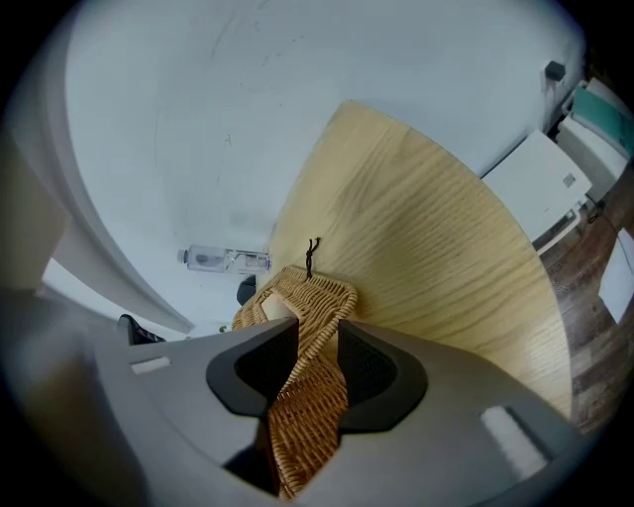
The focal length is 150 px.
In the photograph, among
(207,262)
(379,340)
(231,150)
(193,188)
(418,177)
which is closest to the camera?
(379,340)

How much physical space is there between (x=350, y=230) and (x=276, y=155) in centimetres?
21.1

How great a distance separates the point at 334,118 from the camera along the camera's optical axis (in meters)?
0.198

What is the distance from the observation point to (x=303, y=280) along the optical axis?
0.156 metres

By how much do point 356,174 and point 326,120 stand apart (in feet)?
0.497

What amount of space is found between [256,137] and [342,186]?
184mm

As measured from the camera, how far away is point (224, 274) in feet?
1.918

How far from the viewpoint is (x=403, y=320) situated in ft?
0.290

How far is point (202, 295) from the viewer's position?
754 mm

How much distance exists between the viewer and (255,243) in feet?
1.440

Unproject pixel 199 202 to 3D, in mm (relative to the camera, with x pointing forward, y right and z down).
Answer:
(288, -278, -107)

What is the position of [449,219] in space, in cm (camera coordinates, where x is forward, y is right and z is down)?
(7.3, 8.0, -1.8)

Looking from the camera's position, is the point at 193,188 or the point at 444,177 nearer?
the point at 444,177

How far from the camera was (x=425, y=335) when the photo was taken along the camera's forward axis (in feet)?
0.242

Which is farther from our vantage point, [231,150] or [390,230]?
[231,150]

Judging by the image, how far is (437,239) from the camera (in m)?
0.078

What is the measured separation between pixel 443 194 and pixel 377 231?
56 mm

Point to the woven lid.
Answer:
[314,297]
